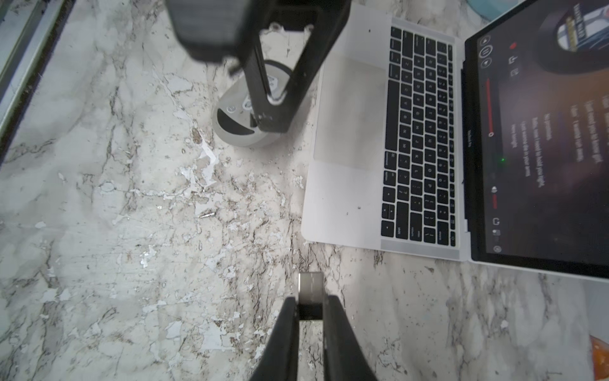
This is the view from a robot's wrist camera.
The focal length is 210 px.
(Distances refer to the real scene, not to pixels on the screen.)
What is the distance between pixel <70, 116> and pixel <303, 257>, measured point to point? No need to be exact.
27 cm
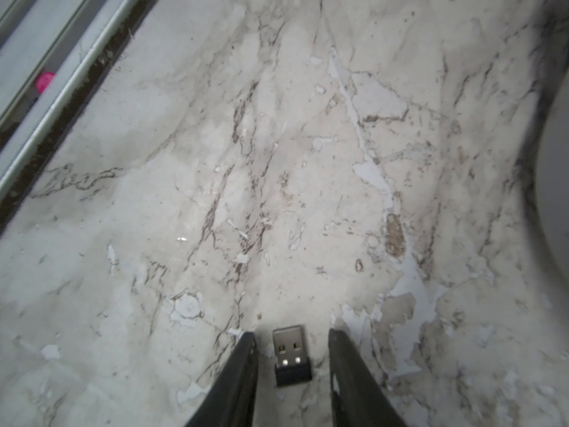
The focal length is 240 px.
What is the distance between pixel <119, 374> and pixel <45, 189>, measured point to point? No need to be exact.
8 cm
